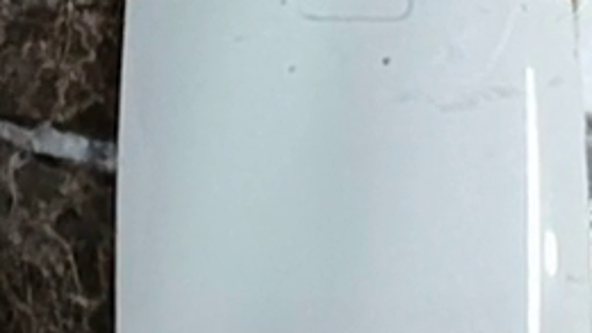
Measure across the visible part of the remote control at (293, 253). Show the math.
True size ≈ 5.4 cm
Edge pixels: (114, 258), (588, 245)
Size in the image = √((588 - 114)² + (258 - 245)²) = 474 px
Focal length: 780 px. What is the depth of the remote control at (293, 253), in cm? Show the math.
Distance from the camera = focal length × true size / size in the image = 780 × 5.4 / 474 = 8.9 cm
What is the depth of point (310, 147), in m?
0.086
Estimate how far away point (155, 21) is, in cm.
8.8
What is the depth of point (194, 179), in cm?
8.5
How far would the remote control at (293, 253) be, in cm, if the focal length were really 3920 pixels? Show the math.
Distance from the camera = focal length × true size / size in the image = 3920 × 5.4 / 474 = 44.7 cm
